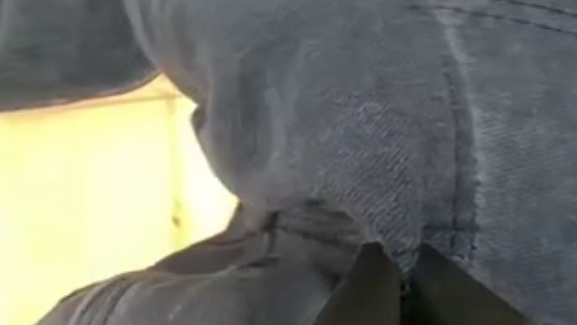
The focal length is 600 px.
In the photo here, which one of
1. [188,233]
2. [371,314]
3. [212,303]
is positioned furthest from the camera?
[188,233]

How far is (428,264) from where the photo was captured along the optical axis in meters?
0.092

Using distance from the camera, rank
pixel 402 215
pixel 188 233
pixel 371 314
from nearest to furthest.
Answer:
1. pixel 371 314
2. pixel 402 215
3. pixel 188 233

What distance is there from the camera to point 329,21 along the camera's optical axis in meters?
0.113

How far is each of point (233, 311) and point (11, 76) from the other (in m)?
0.244

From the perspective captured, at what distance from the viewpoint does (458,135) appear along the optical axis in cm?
10.5

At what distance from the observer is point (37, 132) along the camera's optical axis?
0.328 meters

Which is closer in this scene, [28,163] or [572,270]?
[572,270]

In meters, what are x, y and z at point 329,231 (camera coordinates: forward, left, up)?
(0.108, -0.007, -0.013)

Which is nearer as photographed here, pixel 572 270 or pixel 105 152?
pixel 572 270

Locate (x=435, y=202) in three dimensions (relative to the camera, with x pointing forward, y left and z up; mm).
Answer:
(101, -25, -7)

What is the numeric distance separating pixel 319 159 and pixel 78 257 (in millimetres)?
257

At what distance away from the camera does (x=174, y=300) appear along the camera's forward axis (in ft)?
0.415

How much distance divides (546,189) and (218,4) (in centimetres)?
7.3

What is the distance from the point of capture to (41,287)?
1.086ft

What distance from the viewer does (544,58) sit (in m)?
0.111

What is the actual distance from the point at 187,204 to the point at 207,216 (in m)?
0.013

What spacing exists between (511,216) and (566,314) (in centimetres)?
2.2

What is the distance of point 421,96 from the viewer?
106 millimetres

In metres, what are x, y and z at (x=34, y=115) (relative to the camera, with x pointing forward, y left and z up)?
(0.329, 0.135, 0.025)

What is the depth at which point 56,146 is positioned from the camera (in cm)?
32.7

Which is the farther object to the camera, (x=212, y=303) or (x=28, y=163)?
(x=28, y=163)

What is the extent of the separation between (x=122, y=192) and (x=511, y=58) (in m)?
0.251
